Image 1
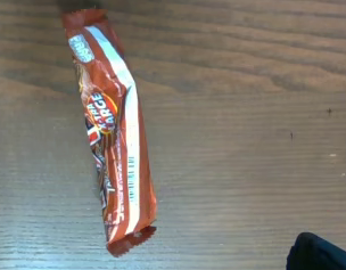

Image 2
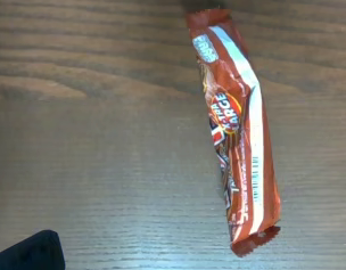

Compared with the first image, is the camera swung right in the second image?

No

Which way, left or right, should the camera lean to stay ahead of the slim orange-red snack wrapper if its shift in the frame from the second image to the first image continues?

Left

